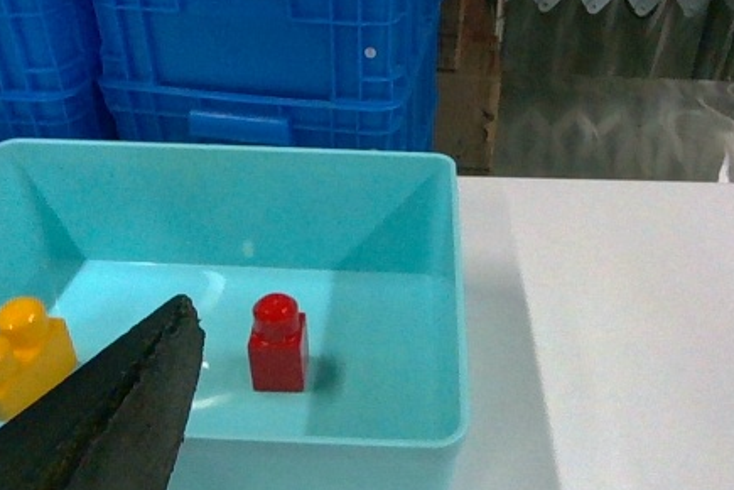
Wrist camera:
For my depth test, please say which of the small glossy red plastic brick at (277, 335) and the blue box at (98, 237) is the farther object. The blue box.
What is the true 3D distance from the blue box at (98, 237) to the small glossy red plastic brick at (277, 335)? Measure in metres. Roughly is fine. 0.19 m.
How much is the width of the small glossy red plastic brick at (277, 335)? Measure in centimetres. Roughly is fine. 3 cm.
